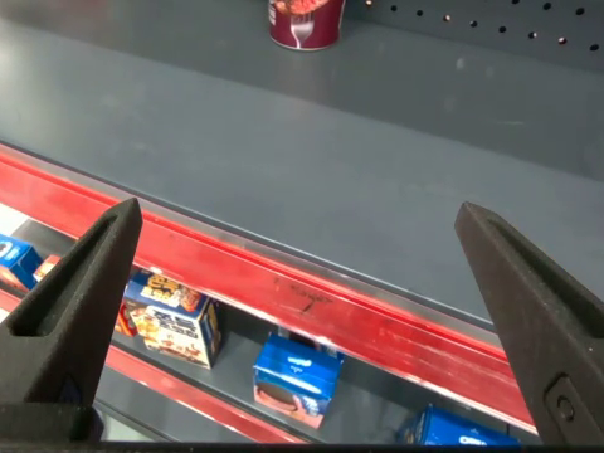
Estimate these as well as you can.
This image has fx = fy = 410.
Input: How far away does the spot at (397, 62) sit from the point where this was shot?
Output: 40.2 centimeters
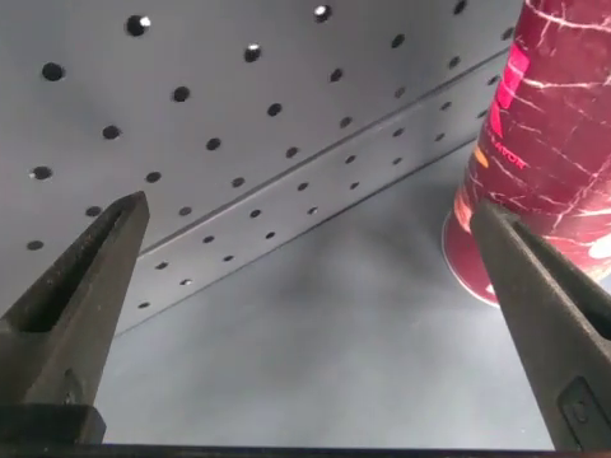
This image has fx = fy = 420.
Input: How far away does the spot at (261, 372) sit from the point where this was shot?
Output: 17.9 centimeters
